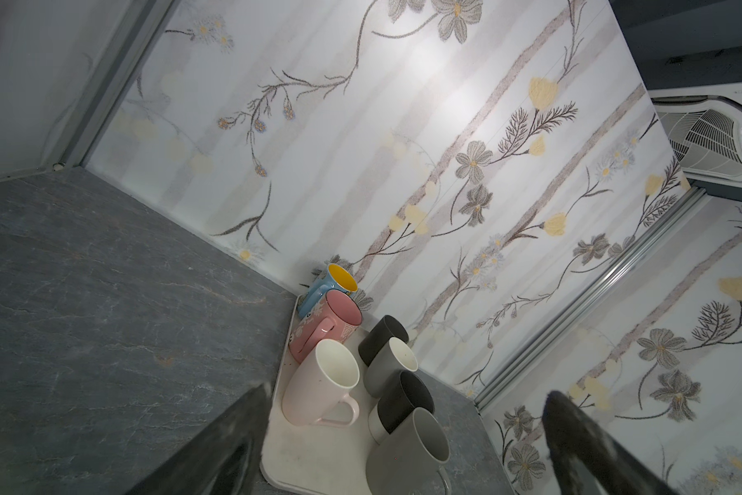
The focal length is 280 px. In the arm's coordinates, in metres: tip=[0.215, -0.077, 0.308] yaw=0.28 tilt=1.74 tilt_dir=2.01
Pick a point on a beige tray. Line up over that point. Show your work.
Beige tray: pixel (325, 463)
Spot straight below the gripper: below the image
Error right in the image ≈ 0.131 m
Error up in the image ≈ 0.243 m
Image right, in the arm's axes = (cos(yaw), sin(yaw)) = (cos(0.28), sin(0.28)) = (0.961, 0.276)
Image up, in the arm's axes = (-sin(yaw), cos(yaw)) = (-0.276, 0.961)
Move = error right × image right + error up × image up = 0.131 × (0.961, 0.276) + 0.243 × (-0.276, 0.961) = (0.059, 0.270) m
Target = tip + move = (0.215, -0.077) + (0.059, 0.270) = (0.274, 0.193) m
Distance to move = √(0.059² + 0.270²) = 0.276 m
Lined up before moving (within 0.02 m)? 0.276 ≥ 0.02, so no
